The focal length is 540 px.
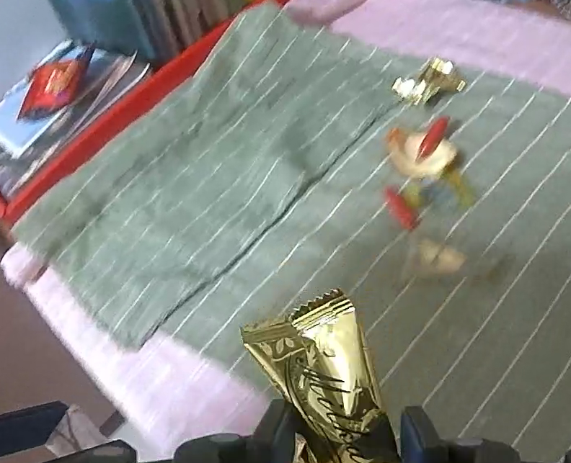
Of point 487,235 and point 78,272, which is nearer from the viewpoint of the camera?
point 487,235

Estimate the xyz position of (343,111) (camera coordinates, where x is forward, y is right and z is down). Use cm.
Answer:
(48.7, 5.2, -11.1)

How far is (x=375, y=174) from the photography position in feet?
1.405

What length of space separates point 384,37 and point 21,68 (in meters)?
0.507

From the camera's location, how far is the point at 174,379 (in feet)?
1.216

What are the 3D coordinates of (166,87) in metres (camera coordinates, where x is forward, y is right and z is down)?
(0.562, -0.130, -0.157)

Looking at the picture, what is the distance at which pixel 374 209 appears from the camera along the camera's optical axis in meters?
0.407

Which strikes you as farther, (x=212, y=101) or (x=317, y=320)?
(x=212, y=101)

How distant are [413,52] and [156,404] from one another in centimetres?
41.8

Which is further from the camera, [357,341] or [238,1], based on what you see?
[238,1]

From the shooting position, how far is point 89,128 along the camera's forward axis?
0.532m

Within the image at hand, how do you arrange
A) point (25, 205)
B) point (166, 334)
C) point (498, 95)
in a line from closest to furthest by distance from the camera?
1. point (166, 334)
2. point (498, 95)
3. point (25, 205)

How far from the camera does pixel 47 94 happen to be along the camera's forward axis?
570mm

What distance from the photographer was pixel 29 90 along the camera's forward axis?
24.00 inches

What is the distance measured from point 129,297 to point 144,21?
33.7cm

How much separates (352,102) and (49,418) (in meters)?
0.380

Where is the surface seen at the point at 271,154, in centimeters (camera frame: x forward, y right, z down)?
(47.0, -1.3, -6.8)

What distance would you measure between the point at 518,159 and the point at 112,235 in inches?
14.13

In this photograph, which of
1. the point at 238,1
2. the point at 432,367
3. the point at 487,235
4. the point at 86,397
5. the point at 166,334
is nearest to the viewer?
the point at 432,367

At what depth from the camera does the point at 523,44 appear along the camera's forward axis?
498 mm

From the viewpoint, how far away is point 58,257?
48.0cm

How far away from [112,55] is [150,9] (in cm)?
7.7

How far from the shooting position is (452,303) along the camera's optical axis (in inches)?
13.31
